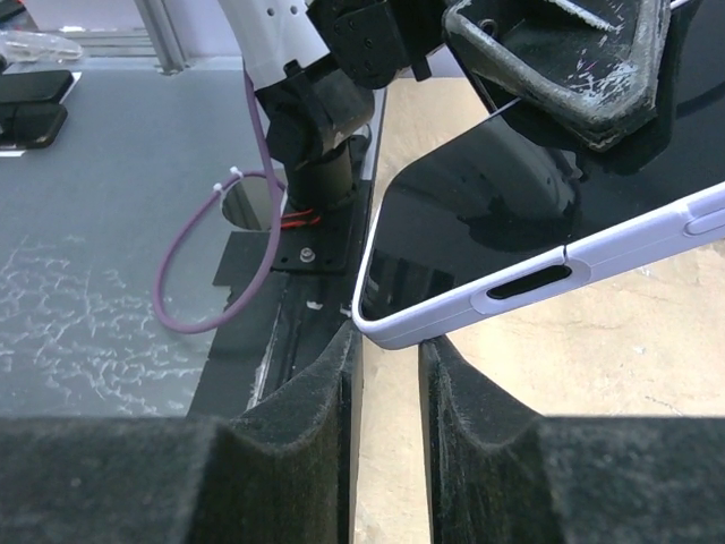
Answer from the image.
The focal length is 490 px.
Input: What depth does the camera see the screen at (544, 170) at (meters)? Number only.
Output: 0.115
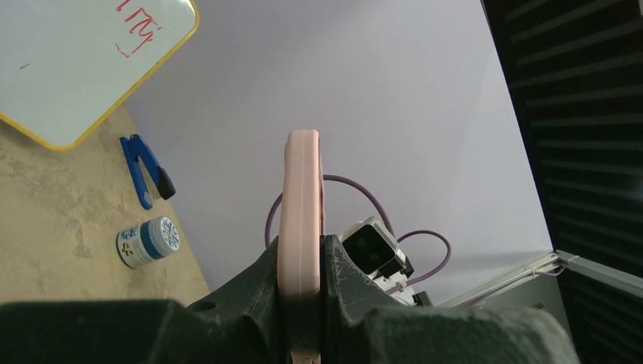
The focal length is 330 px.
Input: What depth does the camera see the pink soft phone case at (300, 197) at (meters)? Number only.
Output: 0.105
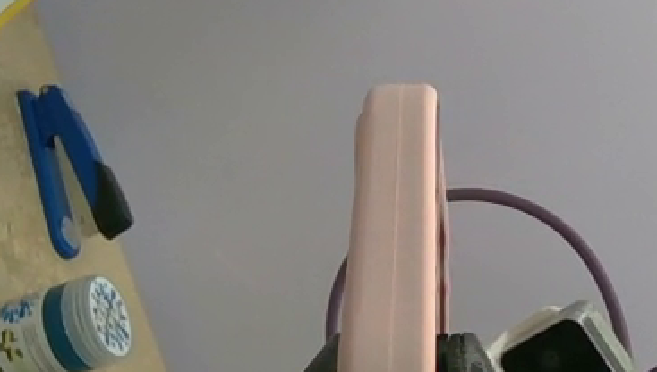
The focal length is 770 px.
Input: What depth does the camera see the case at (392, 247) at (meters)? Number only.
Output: 0.102
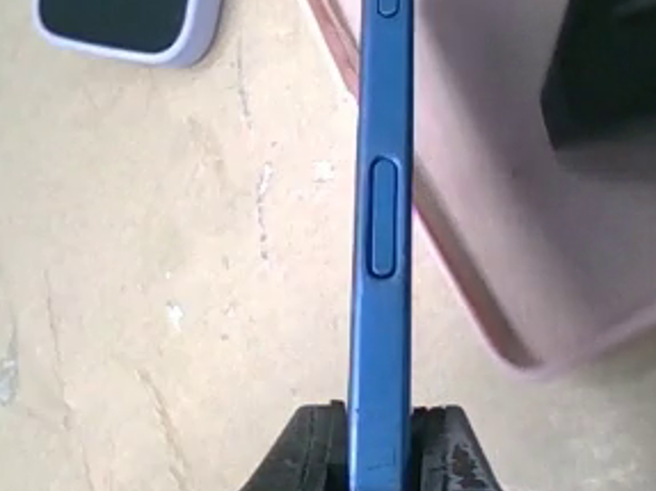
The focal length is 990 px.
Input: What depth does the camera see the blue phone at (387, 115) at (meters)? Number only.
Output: 0.127
